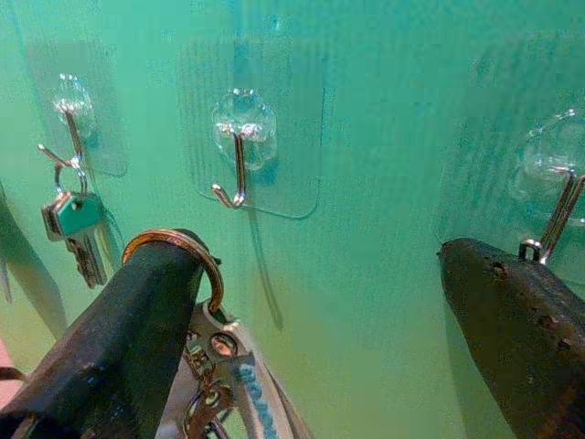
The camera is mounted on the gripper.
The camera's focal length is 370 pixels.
The distance between the lens and the keys at (232, 384) is 99 mm.
The distance from the spot at (426, 33) to the keys at (232, 384) is 103 mm.
The real-world distance between the spot at (67, 169) and the spot at (50, 37) is approximately 62 mm.
The distance from the spot at (101, 140) to the spot at (94, 324) is 127 mm.
Straight-line distance, the spot at (34, 303) to the spot at (141, 326): 273 mm.
In this image, the depth of the spot at (50, 37) is roughly 155 mm.
In camera coordinates, the spot at (101, 140) has a depth of 165 mm.
From where the picture was taken, the spot at (141, 326) is about 64 mm away.
